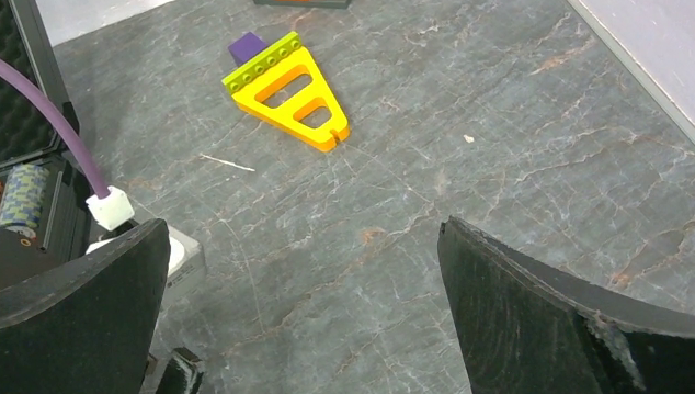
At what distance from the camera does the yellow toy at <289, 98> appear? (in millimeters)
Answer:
about 490mm
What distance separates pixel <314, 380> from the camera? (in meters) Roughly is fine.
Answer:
about 0.35m
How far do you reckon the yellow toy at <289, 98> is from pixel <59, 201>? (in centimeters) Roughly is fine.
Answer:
about 24cm
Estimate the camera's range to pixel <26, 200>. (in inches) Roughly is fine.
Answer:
about 16in
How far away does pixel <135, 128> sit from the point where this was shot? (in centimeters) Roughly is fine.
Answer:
about 51cm
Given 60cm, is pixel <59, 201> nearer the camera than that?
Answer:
yes
